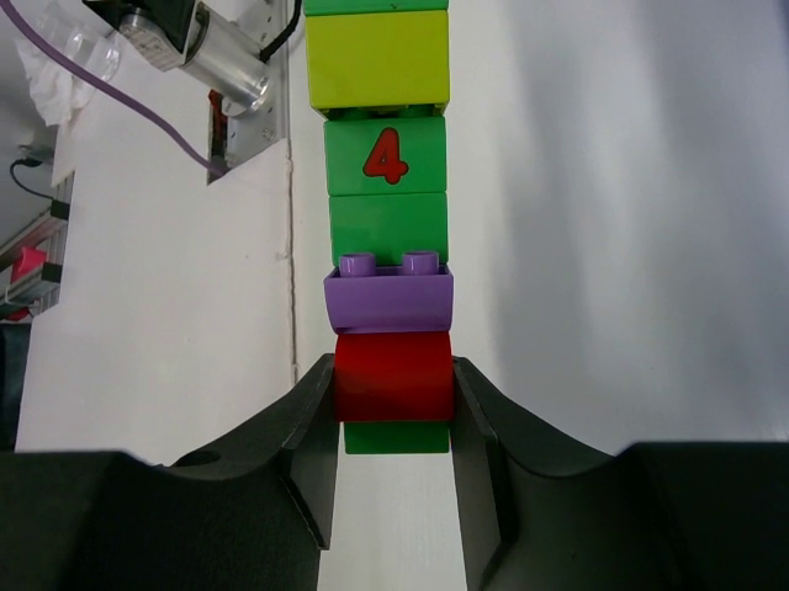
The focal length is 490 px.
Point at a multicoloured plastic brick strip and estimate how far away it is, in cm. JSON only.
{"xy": [384, 161], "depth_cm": 12.2}
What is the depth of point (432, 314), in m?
0.123
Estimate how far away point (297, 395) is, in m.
0.112
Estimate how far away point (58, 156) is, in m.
0.863
